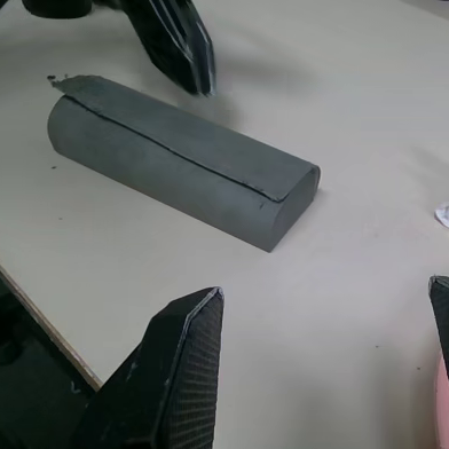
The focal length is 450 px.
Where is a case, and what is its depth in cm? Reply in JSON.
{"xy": [179, 159], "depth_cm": 23.7}
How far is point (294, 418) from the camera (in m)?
0.177
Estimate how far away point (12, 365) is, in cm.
96.6
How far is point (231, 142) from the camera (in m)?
0.252
